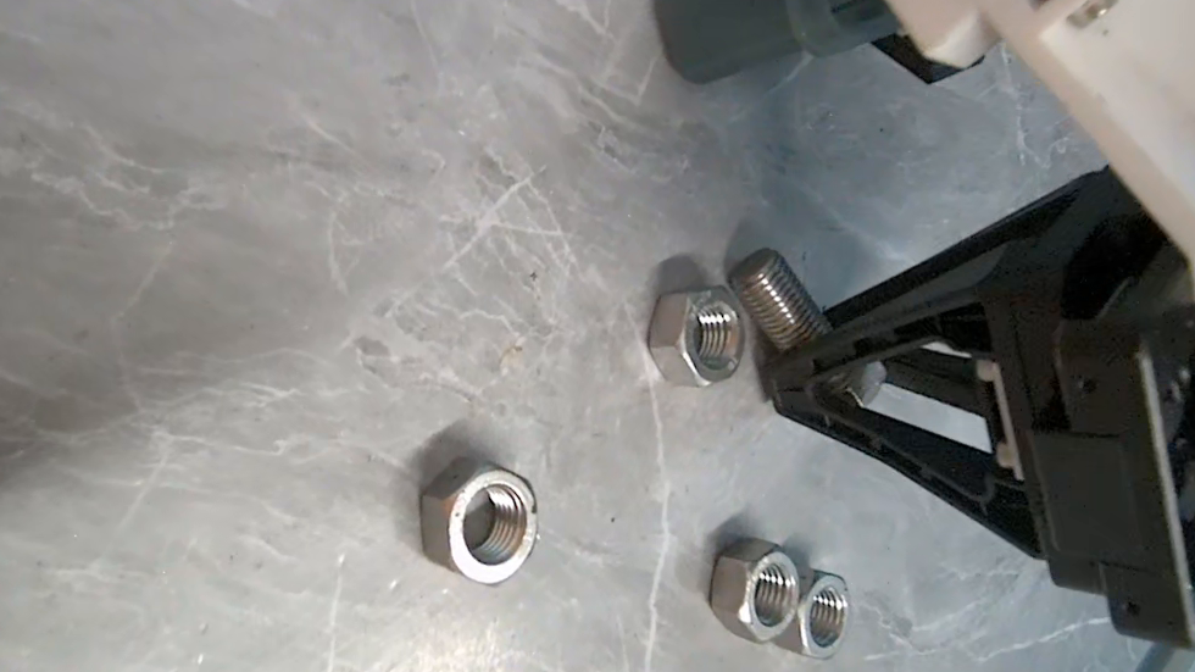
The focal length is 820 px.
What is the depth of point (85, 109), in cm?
14.7
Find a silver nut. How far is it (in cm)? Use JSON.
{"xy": [474, 498], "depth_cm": 18.4}
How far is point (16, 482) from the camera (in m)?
0.141
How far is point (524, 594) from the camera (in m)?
0.197
